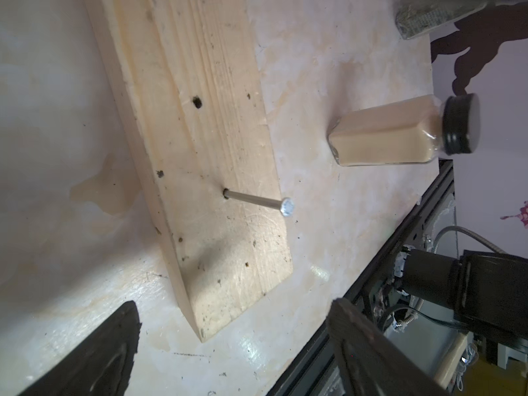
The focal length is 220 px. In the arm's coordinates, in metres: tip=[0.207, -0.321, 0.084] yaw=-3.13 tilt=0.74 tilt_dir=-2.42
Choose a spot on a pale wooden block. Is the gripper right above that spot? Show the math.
Pale wooden block: at (175, 47)
Spot straight below the gripper: (201, 289)
Error right in the picture: about -0.016 m
Error up in the picture: about 0.113 m
Picture right, in the arm's axes = (cos(yaw), sin(yaw)) = (cos(-3.13), sin(-3.13)) = (-1.000, -0.012)
Picture up, in the arm's axes = (-sin(yaw), cos(yaw)) = (0.012, -1.000)
Move = error right * picture right + error up * picture up = -0.016 * (-1.000, -0.012) + 0.113 * (0.012, -1.000) = (0.017, -0.113) m
Goal = tip + move = (0.207, -0.321) + (0.017, -0.113) = (0.224, -0.434) m
Length of the move = sqrt(0.017^2 + (-0.113)^2) = 0.114 m
Lined up (within 0.02 m)? 0.114 >= 0.02, so no
